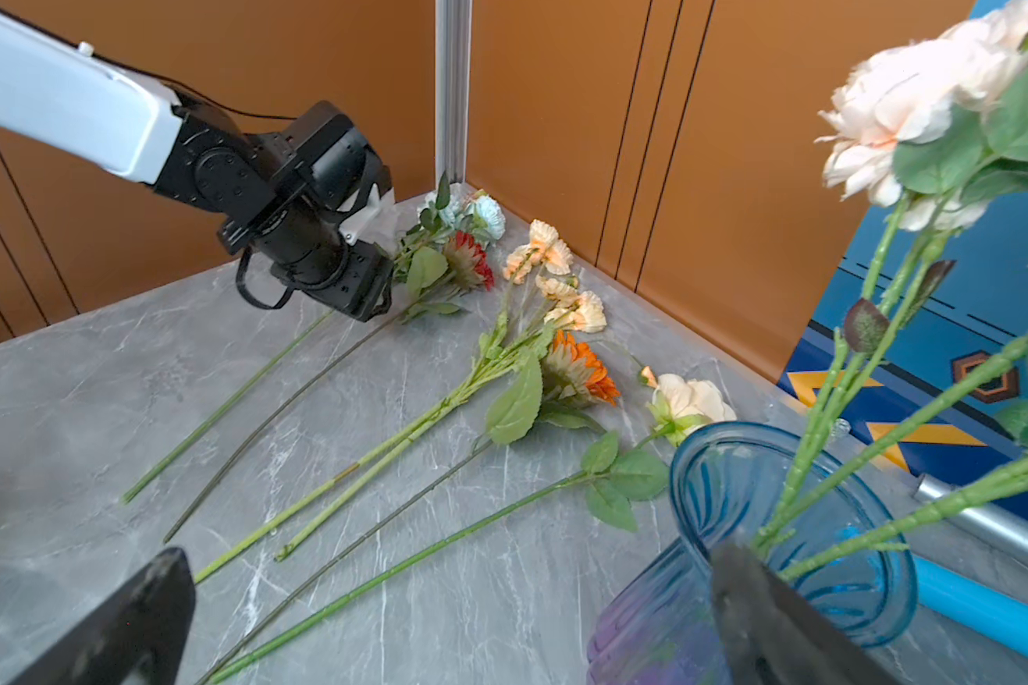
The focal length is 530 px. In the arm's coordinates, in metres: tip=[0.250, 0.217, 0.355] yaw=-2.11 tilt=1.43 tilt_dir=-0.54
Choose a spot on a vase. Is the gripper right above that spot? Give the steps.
Vase: at (659, 674)
Going straight down, the gripper lands: below the image
Error right in the image ≈ 0.121 m
Error up in the image ≈ 0.075 m
Image right, in the arm's axes = (cos(yaw), sin(yaw)) = (cos(-2.11), sin(-2.11)) = (-0.513, -0.858)
Image up, in the arm's axes = (-sin(yaw), cos(yaw)) = (0.858, -0.513)
Move = error right × image right + error up × image up = 0.121 × (-0.513, -0.858) + 0.075 × (0.858, -0.513) = (0.002, -0.142) m
Goal = tip + move = (0.250, 0.217) + (0.002, -0.142) = (0.252, 0.075) m
Length of the move = √(0.002² + (-0.142)²) = 0.142 m
Lined up (within 0.02 m)? 0.142 ≥ 0.02, so no
